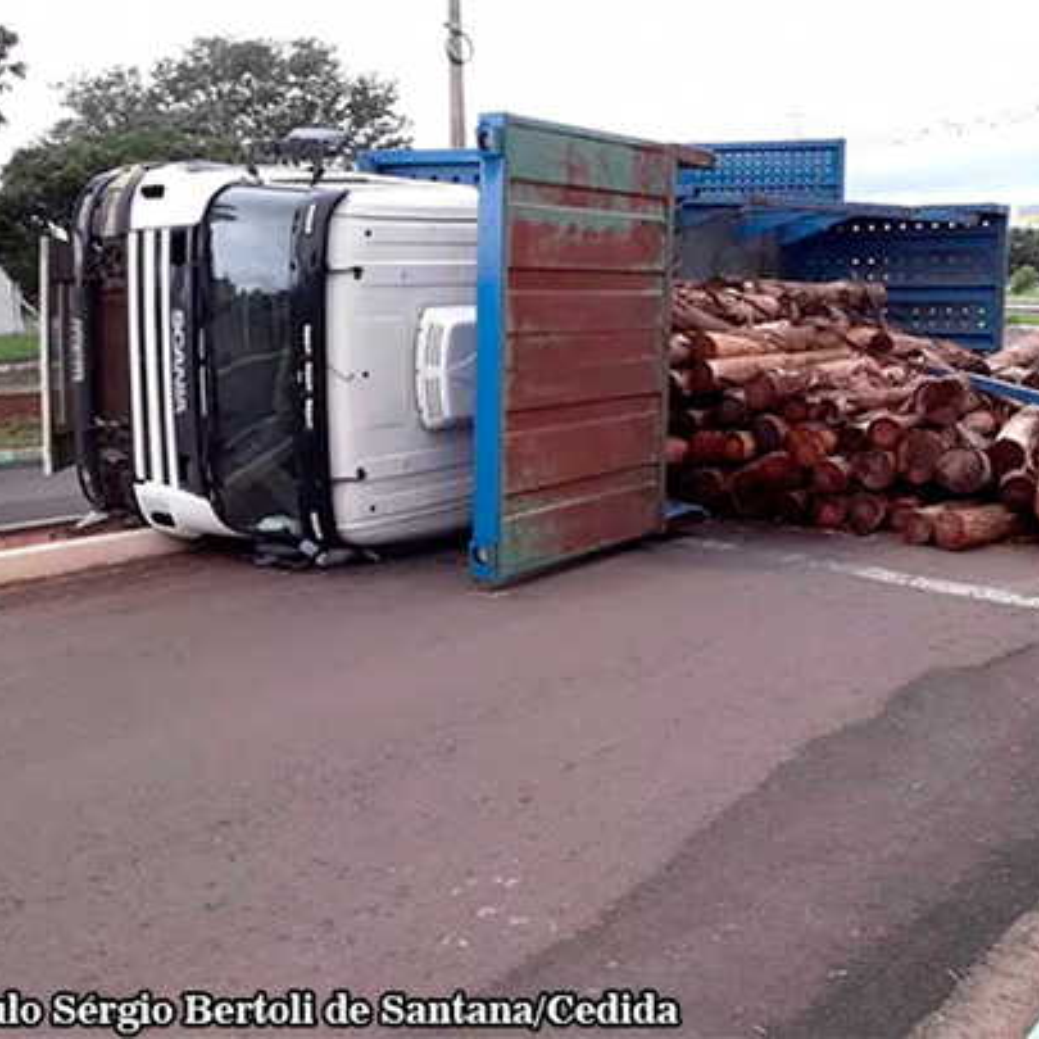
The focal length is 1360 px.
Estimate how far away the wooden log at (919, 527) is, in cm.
904.7
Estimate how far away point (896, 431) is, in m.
9.12
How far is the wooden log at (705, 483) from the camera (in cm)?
982.0
